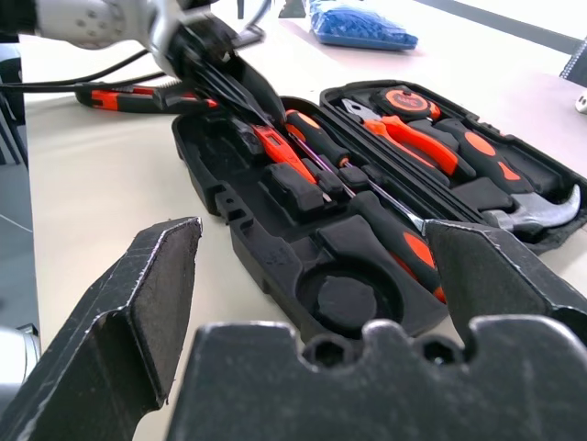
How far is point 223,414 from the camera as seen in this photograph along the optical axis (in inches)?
1.63

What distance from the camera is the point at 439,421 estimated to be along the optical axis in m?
0.040

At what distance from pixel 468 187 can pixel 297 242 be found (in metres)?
0.148

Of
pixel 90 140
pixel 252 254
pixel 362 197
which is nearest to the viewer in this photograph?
pixel 252 254

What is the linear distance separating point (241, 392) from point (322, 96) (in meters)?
0.347

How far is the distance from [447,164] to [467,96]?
0.256 m

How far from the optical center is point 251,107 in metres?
0.290

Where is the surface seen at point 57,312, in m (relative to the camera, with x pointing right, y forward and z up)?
(-0.121, 0.188, -0.049)

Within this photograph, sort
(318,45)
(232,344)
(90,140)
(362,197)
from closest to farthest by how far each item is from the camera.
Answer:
(232,344) < (362,197) < (90,140) < (318,45)

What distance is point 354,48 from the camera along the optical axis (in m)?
0.598

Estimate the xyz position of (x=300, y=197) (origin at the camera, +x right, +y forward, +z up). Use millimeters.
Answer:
(8, 247, 15)

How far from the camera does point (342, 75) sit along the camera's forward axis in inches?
19.58

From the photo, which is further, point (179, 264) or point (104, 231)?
point (104, 231)

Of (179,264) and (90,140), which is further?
(90,140)

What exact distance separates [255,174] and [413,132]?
0.483 ft

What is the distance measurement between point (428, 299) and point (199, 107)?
0.759ft

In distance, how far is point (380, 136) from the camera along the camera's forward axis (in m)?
0.313

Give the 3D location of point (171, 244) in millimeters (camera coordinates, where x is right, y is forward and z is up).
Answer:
(-25, 78, -6)

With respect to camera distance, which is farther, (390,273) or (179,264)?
(390,273)

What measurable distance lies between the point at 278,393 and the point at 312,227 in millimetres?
200

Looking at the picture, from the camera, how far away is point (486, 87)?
53.0 centimetres

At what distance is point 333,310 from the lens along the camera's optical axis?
18.7cm

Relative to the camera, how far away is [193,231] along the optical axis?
98 mm
